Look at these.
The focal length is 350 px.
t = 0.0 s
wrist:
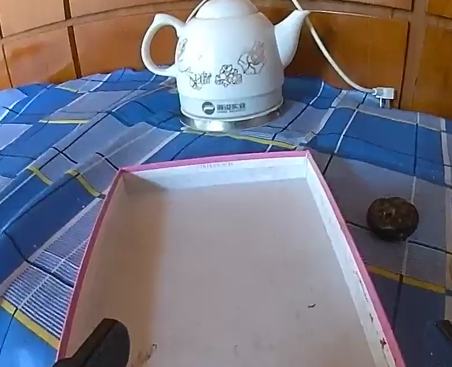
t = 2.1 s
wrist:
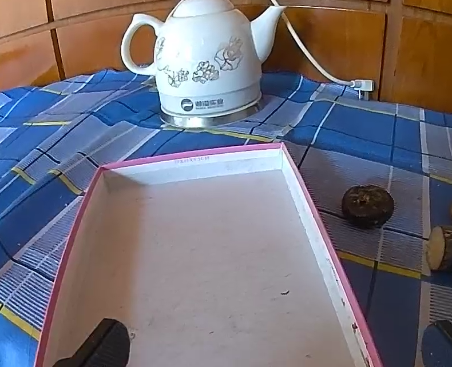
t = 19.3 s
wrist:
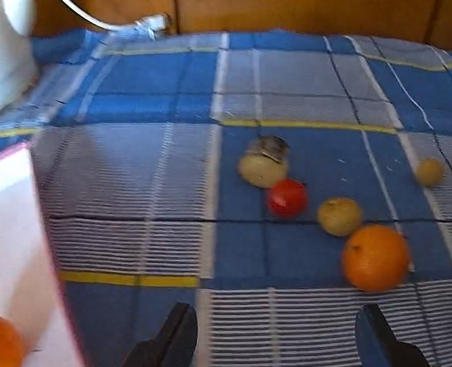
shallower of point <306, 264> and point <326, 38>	Point <306, 264>
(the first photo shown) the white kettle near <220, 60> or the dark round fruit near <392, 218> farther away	The white kettle
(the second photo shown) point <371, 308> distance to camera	8.1 in
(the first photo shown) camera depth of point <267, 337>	7.8 in
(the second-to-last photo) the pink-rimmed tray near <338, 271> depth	7.9 in
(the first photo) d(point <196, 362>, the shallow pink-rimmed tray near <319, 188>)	6.8 in
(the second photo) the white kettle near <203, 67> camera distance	16.5 in
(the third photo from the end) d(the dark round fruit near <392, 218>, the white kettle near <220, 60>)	10.8 in
